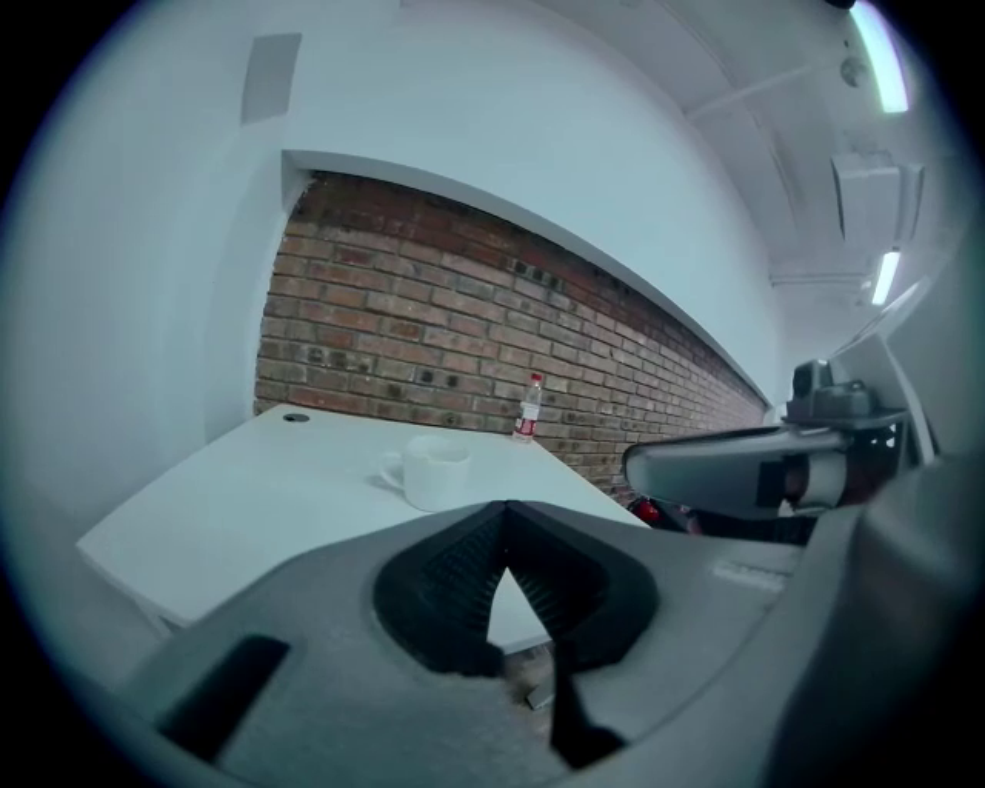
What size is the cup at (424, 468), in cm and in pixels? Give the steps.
Physical size ≈ 11.0 cm
Edge pixels: (411, 504), (436, 438)
Apparent size = √((436 − 411)² + (504 − 438)²) = 71 px
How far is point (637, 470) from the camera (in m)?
0.10
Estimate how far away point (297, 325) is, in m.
0.50
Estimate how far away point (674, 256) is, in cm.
78.8
